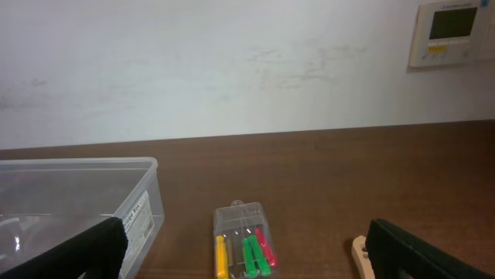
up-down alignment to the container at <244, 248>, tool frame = 0.181 m down
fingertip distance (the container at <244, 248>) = 0.237 m
